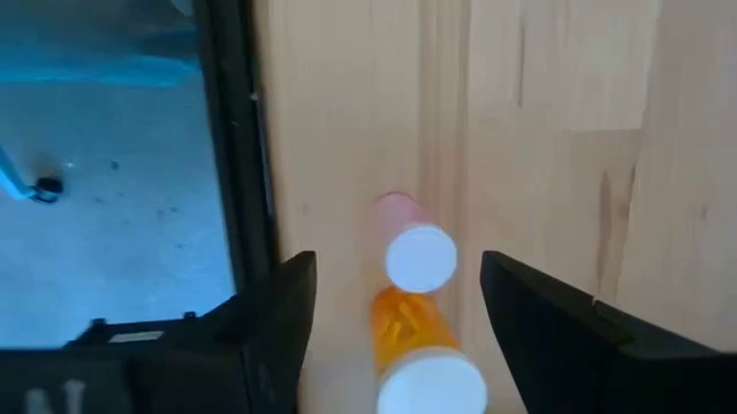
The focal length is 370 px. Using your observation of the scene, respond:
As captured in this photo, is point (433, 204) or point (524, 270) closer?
point (524, 270)

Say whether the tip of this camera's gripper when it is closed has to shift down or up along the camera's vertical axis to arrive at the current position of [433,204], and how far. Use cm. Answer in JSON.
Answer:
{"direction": "up", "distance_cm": 1.9}

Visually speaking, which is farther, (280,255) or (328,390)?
(328,390)

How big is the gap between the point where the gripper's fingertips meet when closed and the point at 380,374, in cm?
7.5

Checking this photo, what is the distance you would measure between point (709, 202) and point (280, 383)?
10.03 inches

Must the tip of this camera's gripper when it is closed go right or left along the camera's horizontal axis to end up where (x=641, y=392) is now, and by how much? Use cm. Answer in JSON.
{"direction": "right", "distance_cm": 3.0}

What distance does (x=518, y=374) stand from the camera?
0.288 feet

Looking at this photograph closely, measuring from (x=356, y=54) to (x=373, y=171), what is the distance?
0.06m

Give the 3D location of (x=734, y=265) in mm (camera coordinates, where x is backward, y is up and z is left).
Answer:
(-221, -36, -219)

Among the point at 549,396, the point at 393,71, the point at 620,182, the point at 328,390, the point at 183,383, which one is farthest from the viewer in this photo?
the point at 328,390

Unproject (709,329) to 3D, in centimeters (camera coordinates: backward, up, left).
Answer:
(-23.2, -7.8, -21.5)

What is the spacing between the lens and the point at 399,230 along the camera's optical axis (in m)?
0.15

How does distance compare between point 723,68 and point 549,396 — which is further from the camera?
point 723,68

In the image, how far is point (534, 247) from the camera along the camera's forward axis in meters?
0.21

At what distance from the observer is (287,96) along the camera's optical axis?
0.600ft

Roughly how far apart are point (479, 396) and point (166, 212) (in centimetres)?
75.2

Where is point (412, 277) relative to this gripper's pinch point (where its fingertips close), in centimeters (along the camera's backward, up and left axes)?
(-3.2, -0.9, -0.6)

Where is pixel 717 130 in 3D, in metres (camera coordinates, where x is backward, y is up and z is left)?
(-0.199, 0.040, -0.188)

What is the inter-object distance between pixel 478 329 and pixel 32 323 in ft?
3.34

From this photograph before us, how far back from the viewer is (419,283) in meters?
0.14

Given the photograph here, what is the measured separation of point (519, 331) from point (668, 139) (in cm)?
18.0

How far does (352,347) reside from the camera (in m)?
0.22

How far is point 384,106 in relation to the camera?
0.19 metres

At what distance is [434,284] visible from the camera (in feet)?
0.46

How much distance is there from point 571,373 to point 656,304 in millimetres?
211

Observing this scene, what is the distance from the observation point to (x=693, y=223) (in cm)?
21.2

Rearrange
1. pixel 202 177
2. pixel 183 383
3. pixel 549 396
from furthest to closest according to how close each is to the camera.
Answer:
1. pixel 202 177
2. pixel 549 396
3. pixel 183 383
